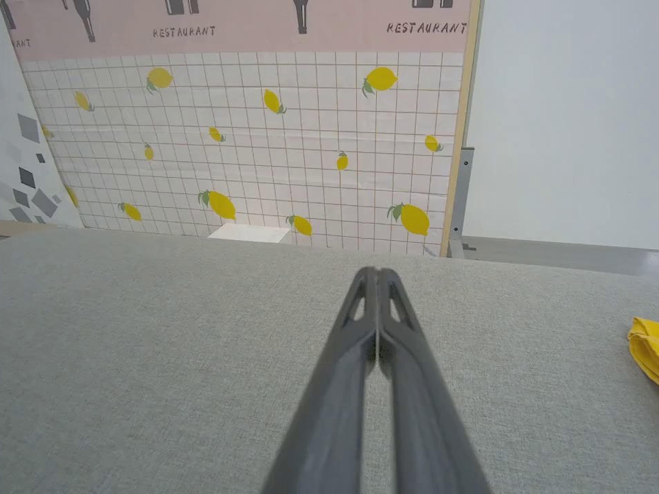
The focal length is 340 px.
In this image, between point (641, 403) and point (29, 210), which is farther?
point (29, 210)

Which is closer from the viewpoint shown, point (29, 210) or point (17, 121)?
point (17, 121)

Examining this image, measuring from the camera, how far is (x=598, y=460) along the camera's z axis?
0.20 m

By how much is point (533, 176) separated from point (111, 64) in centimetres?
122.6

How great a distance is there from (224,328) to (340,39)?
0.73 m

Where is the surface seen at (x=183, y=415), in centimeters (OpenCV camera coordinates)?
(-10.2, 12.0, 25.0)

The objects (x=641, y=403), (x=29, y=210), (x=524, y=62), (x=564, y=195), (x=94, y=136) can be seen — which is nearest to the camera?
(x=641, y=403)

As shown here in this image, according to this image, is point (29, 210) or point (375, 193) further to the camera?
point (29, 210)

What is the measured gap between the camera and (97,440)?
0.24 metres

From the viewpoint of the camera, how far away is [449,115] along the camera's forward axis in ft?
2.58

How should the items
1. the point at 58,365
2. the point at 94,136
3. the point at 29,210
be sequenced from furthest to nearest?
the point at 29,210 → the point at 94,136 → the point at 58,365

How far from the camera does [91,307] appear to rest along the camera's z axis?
371 millimetres

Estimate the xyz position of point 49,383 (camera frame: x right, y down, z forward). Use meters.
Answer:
(-0.221, 0.108, 0.282)

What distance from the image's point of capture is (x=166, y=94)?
954 mm

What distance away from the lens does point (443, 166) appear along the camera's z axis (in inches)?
33.16

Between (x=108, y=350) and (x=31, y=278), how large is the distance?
219mm

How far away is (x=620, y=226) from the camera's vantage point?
94.4 centimetres

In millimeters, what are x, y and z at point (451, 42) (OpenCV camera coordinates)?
(270, -453, 720)

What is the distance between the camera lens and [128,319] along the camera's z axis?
0.35 meters

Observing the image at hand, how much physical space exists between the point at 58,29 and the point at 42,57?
11.2 cm

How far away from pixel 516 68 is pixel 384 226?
549mm

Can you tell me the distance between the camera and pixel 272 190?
1.01 metres

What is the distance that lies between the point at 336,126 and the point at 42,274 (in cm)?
66.2
